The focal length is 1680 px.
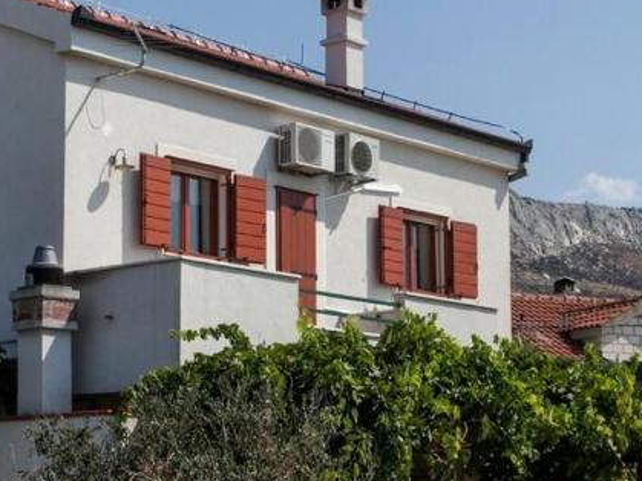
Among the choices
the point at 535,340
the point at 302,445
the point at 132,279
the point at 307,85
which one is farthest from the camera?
the point at 535,340

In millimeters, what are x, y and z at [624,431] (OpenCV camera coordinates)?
(3279, 2069, 18476)

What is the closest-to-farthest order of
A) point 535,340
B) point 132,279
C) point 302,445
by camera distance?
point 302,445, point 132,279, point 535,340

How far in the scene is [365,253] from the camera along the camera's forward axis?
22.1 meters

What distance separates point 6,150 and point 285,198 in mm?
3775

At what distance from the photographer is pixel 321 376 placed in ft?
51.9

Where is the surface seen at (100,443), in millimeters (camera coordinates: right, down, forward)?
(-2051, 1890, 15543)

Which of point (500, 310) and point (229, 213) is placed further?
point (500, 310)

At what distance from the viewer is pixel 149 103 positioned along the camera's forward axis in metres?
19.4

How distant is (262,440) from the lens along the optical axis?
1435 centimetres

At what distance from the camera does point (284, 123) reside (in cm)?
2103

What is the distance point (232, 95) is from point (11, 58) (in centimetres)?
281

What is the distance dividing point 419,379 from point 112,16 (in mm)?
7076

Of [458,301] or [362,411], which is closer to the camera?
[362,411]

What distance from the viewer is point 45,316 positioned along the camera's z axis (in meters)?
17.0

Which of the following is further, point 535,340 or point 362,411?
point 535,340

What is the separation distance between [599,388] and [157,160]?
555 cm

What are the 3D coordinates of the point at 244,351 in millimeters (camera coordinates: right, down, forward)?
(-727, 1055, 15951)

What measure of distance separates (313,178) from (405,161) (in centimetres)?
193

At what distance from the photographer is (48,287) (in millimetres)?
17109

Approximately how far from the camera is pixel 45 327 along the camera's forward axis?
1704 cm

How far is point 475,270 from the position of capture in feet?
78.0

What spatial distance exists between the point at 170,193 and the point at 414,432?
4946 mm
